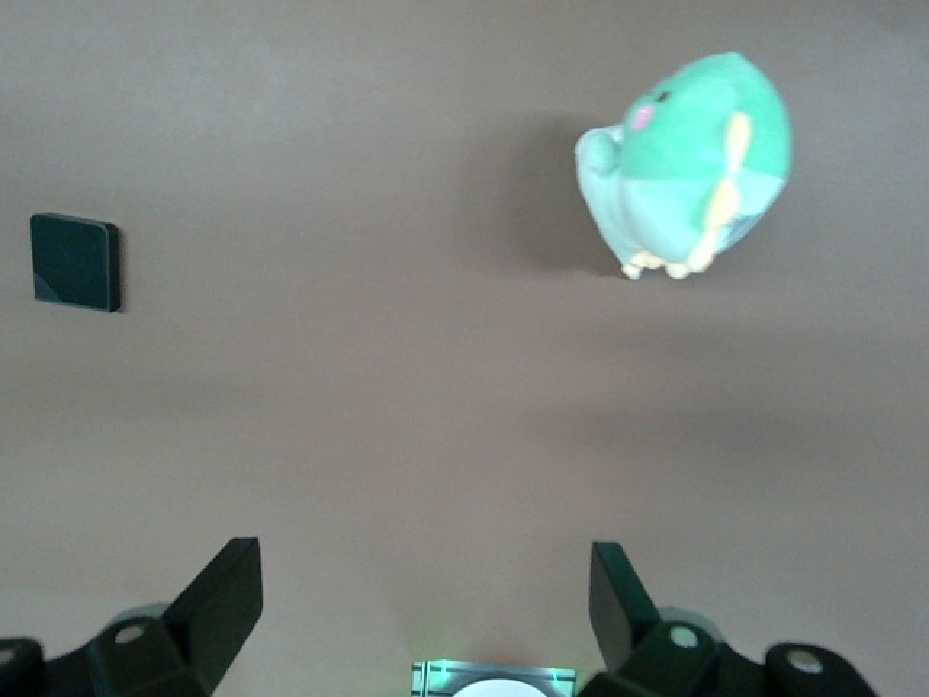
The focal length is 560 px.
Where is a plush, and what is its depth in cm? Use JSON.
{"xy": [682, 177], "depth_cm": 34.6}
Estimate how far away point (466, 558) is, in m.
0.617
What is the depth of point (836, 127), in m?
0.489
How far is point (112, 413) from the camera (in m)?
0.576
